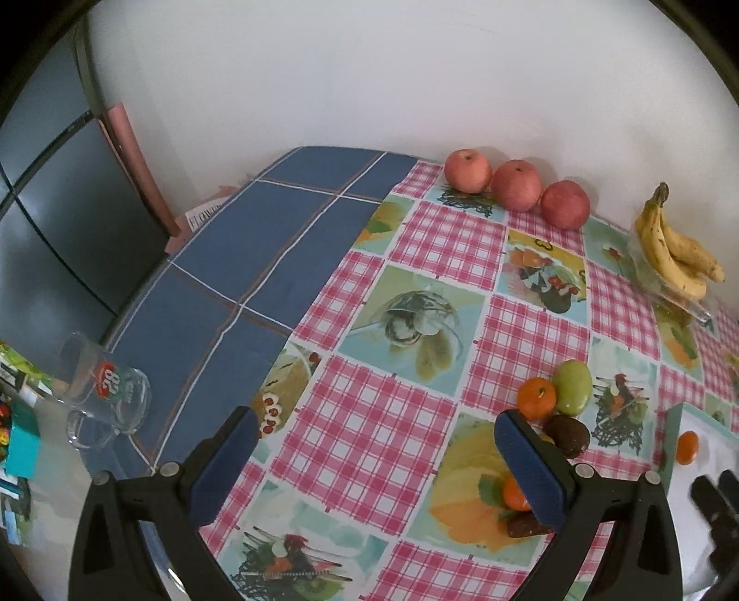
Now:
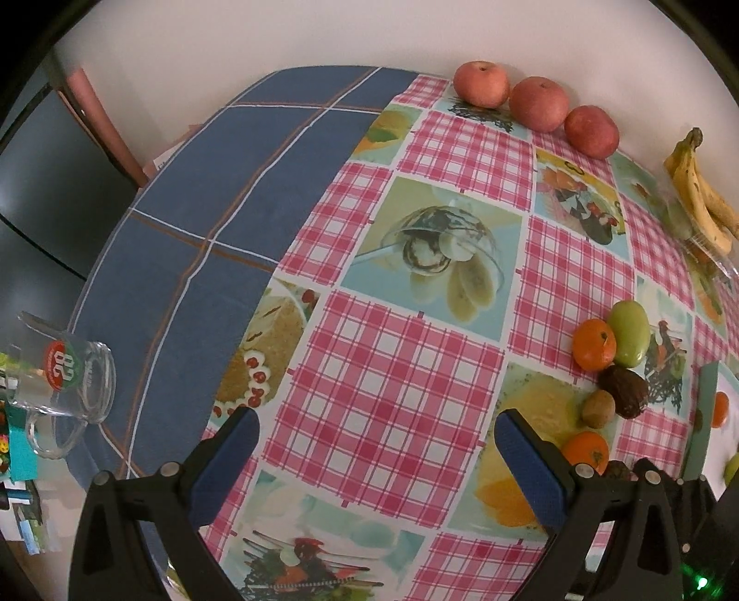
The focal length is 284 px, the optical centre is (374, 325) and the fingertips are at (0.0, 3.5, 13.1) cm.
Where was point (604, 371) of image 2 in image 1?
[549, 419]
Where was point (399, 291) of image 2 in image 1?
[380, 357]
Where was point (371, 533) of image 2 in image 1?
[345, 535]
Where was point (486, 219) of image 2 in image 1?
[454, 300]
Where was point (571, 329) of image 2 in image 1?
[518, 386]
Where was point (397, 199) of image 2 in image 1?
[385, 284]
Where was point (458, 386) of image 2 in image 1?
[418, 428]
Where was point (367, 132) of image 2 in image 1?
[367, 224]
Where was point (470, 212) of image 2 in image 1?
[441, 295]
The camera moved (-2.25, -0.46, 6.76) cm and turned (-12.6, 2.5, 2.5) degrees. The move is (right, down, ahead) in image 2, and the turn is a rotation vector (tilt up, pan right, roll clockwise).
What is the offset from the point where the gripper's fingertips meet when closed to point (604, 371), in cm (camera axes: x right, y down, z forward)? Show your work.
Match in image 1: (549, 419)
Lens distortion: too large to triangulate
Depth by eye ~ 15.1 cm
Right of the camera ~ 16.4 cm
Down from the camera ~ 3.3 cm
From the fingertips = (right, down, depth) - fingertips = (16.4, 3.3, 15.1) - (0.0, 3.5, 13.1) = (16.4, -0.2, 2.0) cm
Is that point where the fingertips would close? no
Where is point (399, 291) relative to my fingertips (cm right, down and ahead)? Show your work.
Match in image 1: (380, 357)
Lens distortion: small
With the camera's turn undone = (380, 357) rotated by (12.6, -2.5, -2.5) degrees = (368, 294)
Parallax in x = 368 - 399 = -31 px
Pixels from centre = 368 - 374 = -6 px
Depth = (focal length * move right - pixels from centre * move ahead) / parallax = (284 * (-2.25) - (-6) * 6.76) / (-31) = (-639 - (-40.56)) / (-31) = -598.44 / (-31) = 19.3 cm
Right of the camera = (x - centre x) * depth / focal length = (399 - 374) * 19.3 / 284 = 1.7 cm
Down from the camera = (y - centre y) * depth / focal length = (291 - 325) * 19.3 / 284 = -2.3 cm
From the fingertips = (right, down, depth) - fingertips = (1.7, -2.3, 19.3) - (0.0, 3.5, 13.1) = (1.7, -5.8, 6.2) cm
Is that point where the fingertips would close? no
